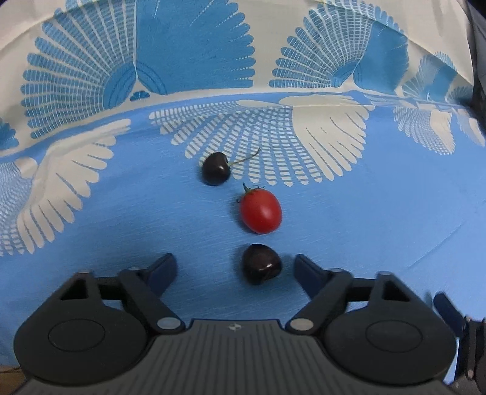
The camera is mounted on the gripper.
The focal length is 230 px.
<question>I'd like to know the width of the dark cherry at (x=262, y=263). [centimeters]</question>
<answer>Around 2.5 cm, I'd say.</answer>
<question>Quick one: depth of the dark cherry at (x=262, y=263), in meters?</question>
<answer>Estimated at 0.143 m.</answer>
